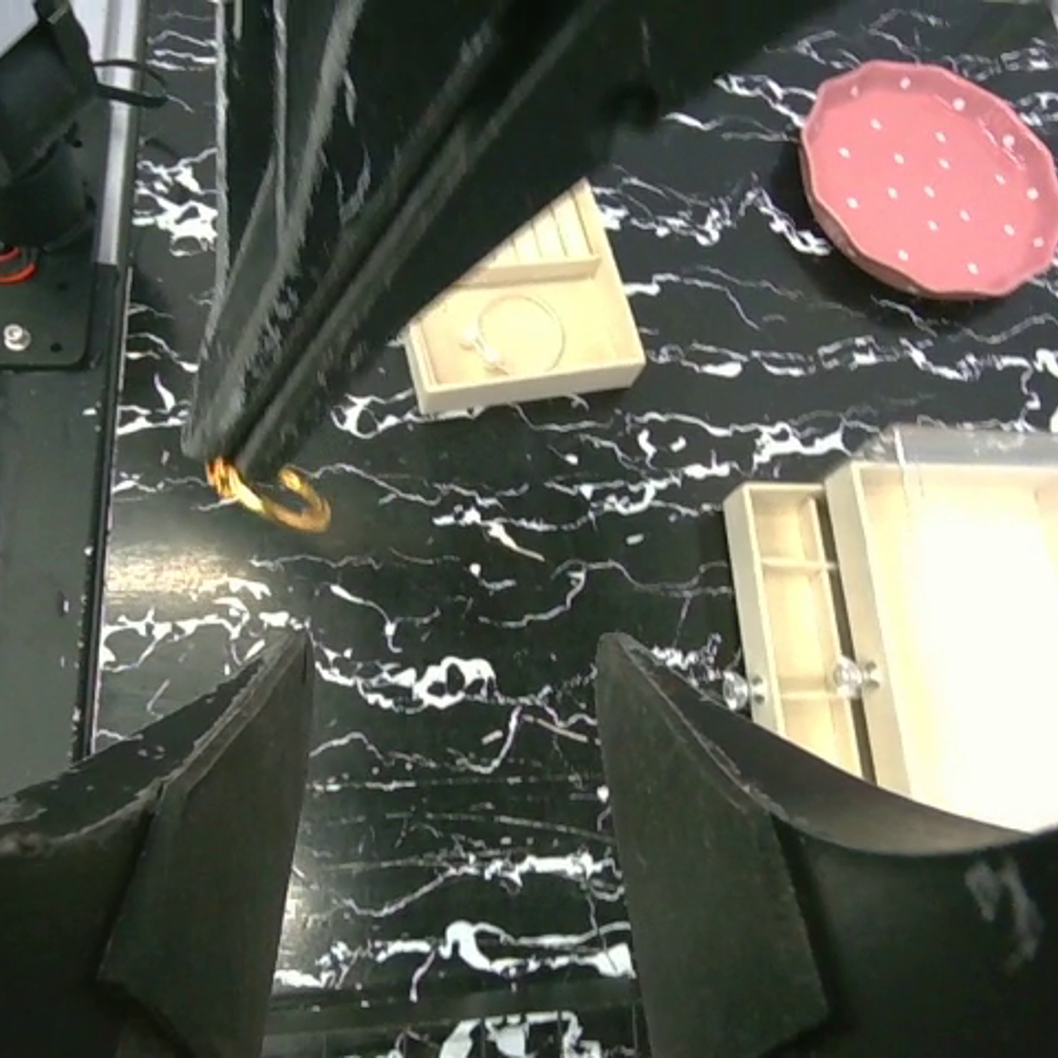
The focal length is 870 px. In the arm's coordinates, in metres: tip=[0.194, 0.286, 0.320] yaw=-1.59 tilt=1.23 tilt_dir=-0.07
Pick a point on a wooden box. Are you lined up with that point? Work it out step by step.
Wooden box: pixel (534, 325)
Spot straight below the gripper: (363, 789)
Offset right in the picture ≈ 0.093 m
Offset up in the picture ≈ 0.274 m
Picture right, in the arm's axes = (cos(yaw), sin(yaw)) = (cos(-1.59), sin(-1.59)) = (-0.019, -1.000)
Picture up, in the arm's axes = (-sin(yaw), cos(yaw)) = (1.000, -0.019)
Move = offset right × picture right + offset up × picture up = 0.093 × (-0.019, -1.000) + 0.274 × (1.000, -0.019) = (0.272, -0.098) m
Target = tip + move = (0.194, 0.286) + (0.272, -0.098) = (0.466, 0.188) m
Length of the move = √(0.272² + (-0.098)²) = 0.289 m
Lined up (within 0.02 m)? 0.289 ≥ 0.02, so no
